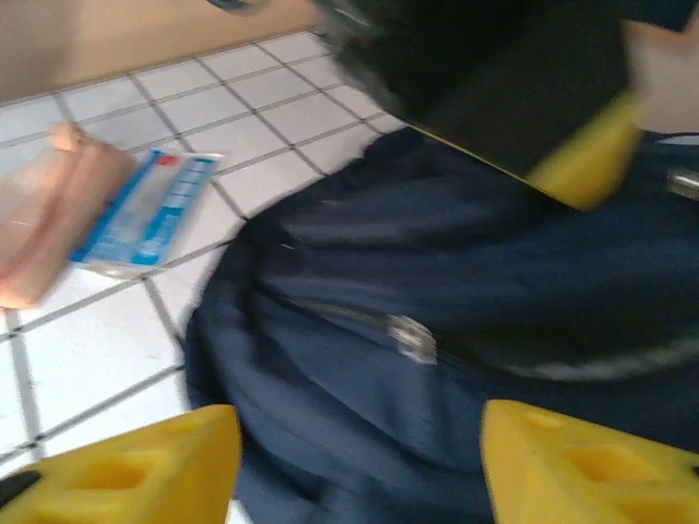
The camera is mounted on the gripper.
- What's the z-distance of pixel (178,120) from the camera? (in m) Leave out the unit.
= 0.536
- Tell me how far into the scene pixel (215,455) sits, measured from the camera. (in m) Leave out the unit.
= 0.080
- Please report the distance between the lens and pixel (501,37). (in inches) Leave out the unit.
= 4.0
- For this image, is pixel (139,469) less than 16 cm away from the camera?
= Yes
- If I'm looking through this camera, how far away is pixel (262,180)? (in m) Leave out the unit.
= 0.454
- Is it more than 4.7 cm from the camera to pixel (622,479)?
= Yes
